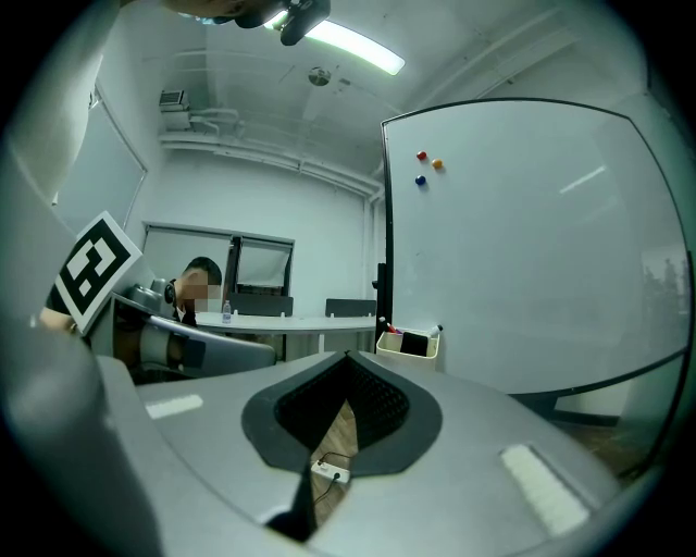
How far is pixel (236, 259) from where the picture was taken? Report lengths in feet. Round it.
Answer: 6
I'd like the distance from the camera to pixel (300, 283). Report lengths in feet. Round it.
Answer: 7
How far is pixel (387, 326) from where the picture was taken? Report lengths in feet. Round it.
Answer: 1
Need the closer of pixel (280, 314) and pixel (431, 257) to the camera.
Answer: pixel (431, 257)
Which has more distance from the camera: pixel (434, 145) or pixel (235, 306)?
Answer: pixel (235, 306)
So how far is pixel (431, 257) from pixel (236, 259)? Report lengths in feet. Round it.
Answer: 8
